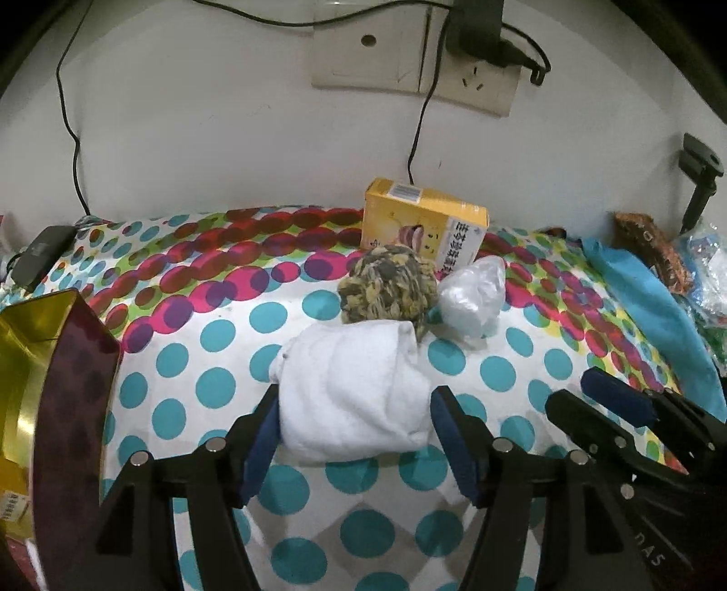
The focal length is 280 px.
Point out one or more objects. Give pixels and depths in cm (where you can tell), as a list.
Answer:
- yellow carton (425,229): 18.3 cm
- open tin box (54,387)
- charger (477,27)
- rolled white cloth (355,395): 9.7 cm
- mottled brown-yellow ball (389,286): 12.8 cm
- dotted bedspread (218,336): 15.7 cm

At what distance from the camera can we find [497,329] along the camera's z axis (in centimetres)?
17.5

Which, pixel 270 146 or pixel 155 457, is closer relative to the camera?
pixel 155 457

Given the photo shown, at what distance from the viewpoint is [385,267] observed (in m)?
0.13

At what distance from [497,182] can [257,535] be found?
13.02 inches

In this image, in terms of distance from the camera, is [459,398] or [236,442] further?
[459,398]

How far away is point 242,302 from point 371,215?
0.11 m

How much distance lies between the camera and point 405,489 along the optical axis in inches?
4.40

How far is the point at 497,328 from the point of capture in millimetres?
176

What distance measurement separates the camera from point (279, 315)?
170 mm

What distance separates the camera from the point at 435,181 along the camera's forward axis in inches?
9.40

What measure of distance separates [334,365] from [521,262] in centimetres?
21.6

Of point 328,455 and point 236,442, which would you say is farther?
point 328,455

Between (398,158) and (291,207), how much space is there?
11.1cm

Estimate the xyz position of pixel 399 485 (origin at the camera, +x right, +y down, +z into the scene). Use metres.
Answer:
(0.019, 0.081, 0.113)

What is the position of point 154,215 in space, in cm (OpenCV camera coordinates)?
(-23.2, -11.2, 24.0)

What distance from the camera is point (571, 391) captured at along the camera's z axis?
0.14 metres

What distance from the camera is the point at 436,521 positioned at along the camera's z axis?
0.10 m
